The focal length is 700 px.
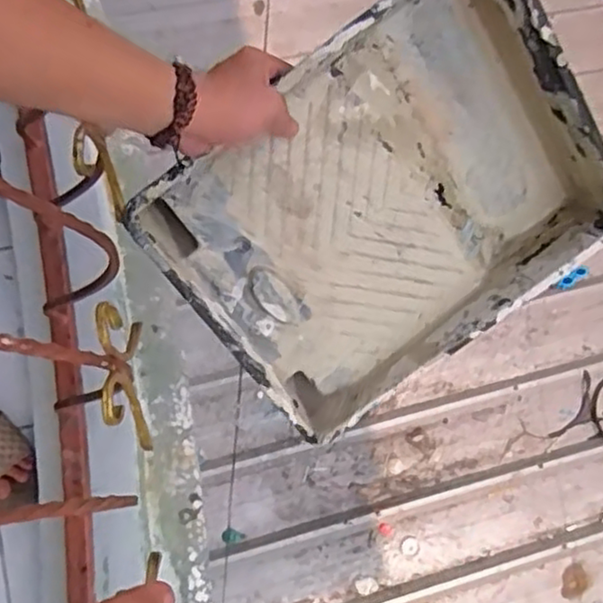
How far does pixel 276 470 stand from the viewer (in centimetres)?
204.2

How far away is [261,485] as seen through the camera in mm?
2018

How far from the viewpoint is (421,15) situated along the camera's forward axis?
0.615 metres

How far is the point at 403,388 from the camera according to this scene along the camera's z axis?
2.159 metres

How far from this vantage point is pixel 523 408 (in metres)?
2.261

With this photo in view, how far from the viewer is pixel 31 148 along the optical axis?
1.009m

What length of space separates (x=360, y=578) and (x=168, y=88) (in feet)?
5.839

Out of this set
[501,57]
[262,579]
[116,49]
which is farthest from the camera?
[262,579]

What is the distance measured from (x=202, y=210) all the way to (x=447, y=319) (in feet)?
0.824

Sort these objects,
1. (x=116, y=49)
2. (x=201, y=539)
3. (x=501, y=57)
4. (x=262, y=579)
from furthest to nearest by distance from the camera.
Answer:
1. (x=262, y=579)
2. (x=201, y=539)
3. (x=501, y=57)
4. (x=116, y=49)

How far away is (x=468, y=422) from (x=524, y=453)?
20.8 centimetres

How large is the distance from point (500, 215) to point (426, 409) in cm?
154.9

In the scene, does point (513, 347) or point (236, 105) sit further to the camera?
point (513, 347)

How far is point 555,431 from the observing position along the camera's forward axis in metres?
2.258

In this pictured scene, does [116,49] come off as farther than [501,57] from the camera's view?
No

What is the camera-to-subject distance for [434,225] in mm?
656

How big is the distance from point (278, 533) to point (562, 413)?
100.7 cm

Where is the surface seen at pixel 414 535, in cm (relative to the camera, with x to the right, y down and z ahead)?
(33.5, 69.6, 203.7)

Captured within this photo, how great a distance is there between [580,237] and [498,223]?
2.91 inches

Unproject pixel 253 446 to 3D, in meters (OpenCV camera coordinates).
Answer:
(-0.144, 0.434, 2.039)

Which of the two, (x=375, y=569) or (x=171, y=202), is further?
(x=375, y=569)

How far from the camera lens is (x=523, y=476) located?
2.196 metres

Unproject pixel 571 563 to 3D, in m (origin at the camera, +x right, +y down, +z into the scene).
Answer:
(0.840, 0.818, 2.143)
